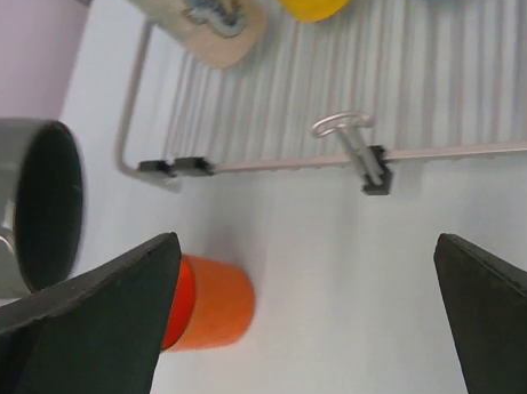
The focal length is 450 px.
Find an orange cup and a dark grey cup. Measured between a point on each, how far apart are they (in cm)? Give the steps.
Orange cup: at (212, 308), depth ≈ 39.0 cm
Dark grey cup: at (12, 194), depth ≈ 17.9 cm
Gap across the image ≈ 10.7 cm
Depth gap = 39.0 − 17.9 = 21.1 cm
Total distance = √(gap across the image² + depth gap²) = √(10.7² + 21.1²) = 23.7 cm
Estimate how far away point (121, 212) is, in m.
0.60
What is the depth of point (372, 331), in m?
0.37
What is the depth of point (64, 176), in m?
0.23
